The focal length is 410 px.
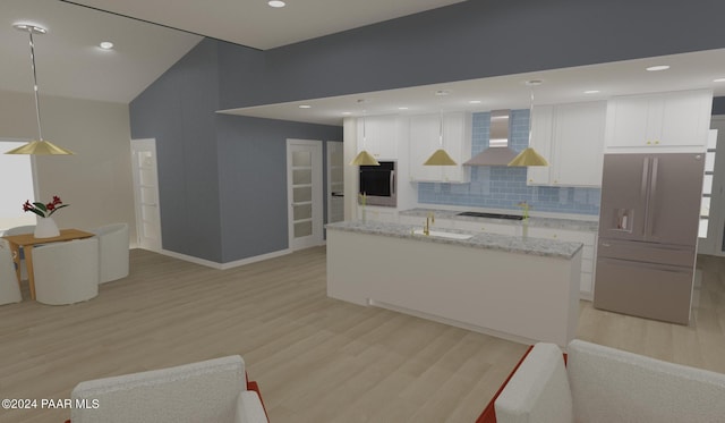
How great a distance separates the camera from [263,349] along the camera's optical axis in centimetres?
380

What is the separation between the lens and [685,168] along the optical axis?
4.24 m

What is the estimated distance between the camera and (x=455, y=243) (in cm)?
414

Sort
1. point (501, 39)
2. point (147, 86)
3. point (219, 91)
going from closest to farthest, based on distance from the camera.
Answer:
point (501, 39), point (219, 91), point (147, 86)

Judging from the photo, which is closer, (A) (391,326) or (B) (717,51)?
(B) (717,51)

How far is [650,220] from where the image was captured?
4.41 metres

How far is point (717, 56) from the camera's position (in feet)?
9.82

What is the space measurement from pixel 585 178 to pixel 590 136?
53cm

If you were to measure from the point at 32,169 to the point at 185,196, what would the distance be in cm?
242

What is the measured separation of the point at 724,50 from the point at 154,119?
775 cm

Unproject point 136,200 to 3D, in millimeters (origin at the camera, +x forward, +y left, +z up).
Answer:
(8023, 4447, 223)

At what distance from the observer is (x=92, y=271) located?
5.08m

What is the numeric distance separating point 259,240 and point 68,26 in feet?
13.0

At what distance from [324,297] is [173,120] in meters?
4.22

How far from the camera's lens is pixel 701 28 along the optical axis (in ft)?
9.30

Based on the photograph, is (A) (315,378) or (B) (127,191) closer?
(A) (315,378)

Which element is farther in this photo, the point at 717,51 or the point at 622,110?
the point at 622,110

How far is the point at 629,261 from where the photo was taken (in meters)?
4.59

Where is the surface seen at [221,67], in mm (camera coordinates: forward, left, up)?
(6117, 2116, 2158)

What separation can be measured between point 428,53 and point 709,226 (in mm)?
6666

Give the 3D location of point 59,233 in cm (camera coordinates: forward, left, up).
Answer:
(560, 416, -30)

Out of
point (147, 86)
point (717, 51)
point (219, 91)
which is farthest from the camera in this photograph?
point (147, 86)

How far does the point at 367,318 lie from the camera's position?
4.55 metres
